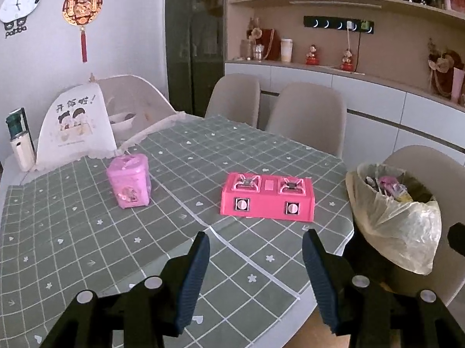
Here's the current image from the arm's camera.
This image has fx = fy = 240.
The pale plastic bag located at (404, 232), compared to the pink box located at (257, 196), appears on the right side in the image.
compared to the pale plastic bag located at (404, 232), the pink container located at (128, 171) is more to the left in this shot.
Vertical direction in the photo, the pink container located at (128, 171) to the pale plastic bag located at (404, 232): down.
